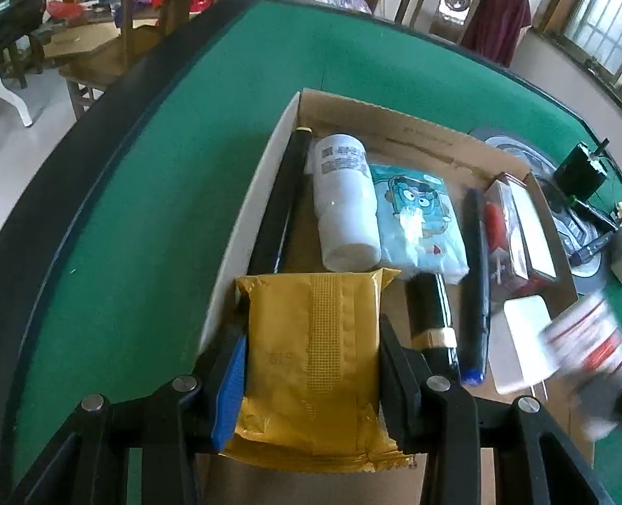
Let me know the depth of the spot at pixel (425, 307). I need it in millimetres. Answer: About 139 millimetres.
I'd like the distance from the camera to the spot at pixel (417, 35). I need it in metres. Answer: About 0.449 metres.
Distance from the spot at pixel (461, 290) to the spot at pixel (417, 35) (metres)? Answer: About 0.509 metres.
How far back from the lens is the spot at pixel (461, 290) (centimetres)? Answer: About 16.2 centimetres.
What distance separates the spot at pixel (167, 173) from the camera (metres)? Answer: About 0.174 metres.
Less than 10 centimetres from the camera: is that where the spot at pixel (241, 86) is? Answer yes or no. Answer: No.
